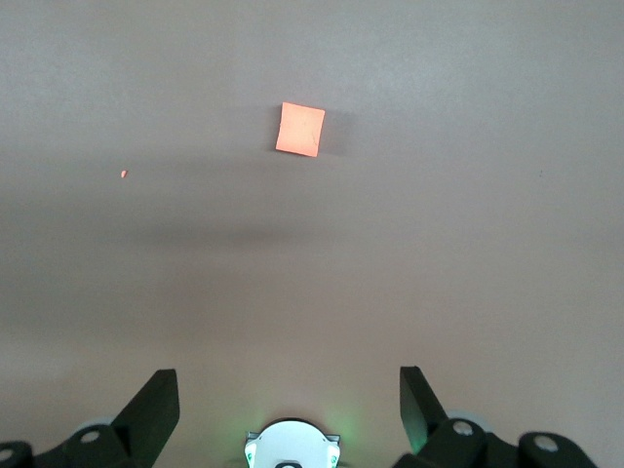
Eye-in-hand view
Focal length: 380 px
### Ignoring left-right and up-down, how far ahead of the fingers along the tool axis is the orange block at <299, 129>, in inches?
Around 16.0 inches.

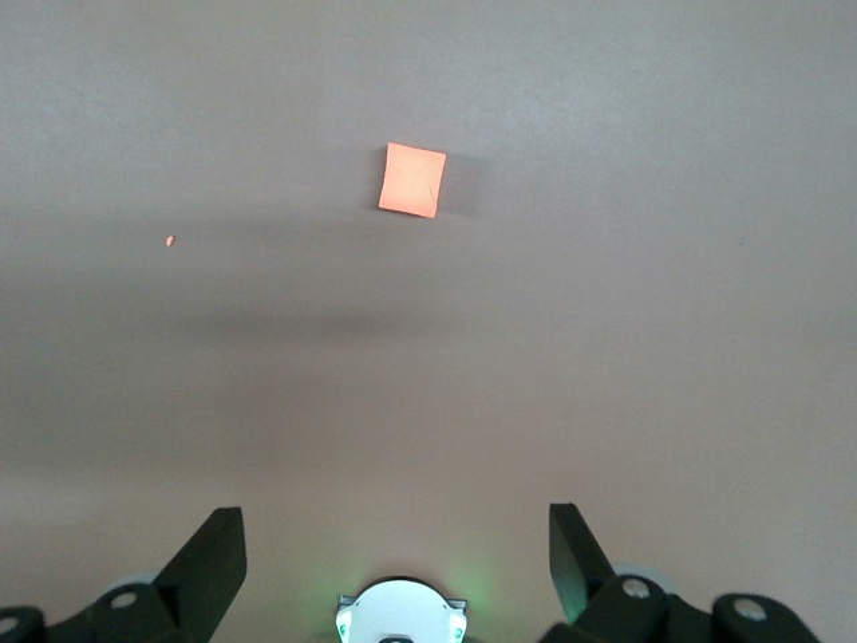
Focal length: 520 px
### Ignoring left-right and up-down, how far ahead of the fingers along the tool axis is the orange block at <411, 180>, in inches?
Around 16.1 inches.

